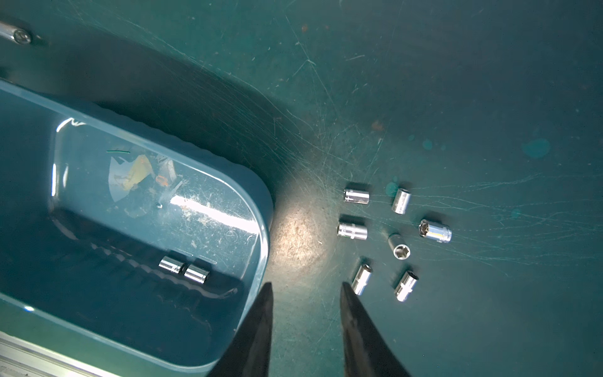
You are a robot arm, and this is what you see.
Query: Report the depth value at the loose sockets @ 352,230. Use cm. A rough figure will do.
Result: 19 cm.
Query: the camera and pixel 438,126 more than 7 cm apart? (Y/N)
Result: Y.
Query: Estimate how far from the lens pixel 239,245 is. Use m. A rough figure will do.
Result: 0.21 m.
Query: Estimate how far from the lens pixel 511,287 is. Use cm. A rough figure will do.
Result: 20 cm.
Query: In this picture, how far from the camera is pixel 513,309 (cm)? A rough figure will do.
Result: 21 cm.
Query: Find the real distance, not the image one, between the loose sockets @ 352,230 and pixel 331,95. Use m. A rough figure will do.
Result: 0.11 m.
